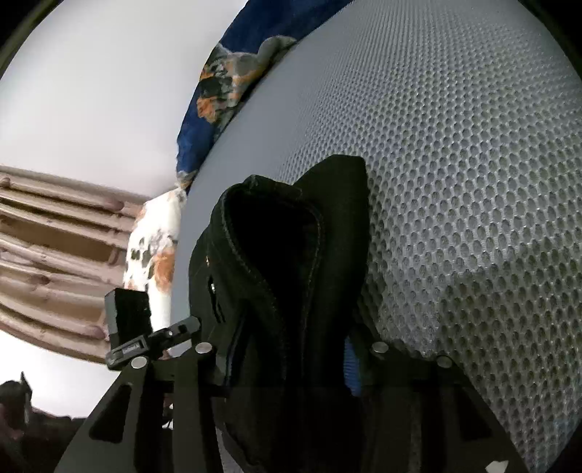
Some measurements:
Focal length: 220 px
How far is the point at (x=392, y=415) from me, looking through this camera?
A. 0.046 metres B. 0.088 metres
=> A
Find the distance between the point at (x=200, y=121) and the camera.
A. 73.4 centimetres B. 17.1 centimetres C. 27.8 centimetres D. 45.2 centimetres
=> D
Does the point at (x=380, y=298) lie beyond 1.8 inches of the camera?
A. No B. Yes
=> B
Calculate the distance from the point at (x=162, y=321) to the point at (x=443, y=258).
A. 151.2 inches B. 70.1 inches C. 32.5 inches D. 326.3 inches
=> C
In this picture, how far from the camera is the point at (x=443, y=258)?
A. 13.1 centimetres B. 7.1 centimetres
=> B
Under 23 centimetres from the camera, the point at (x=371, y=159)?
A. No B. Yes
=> B
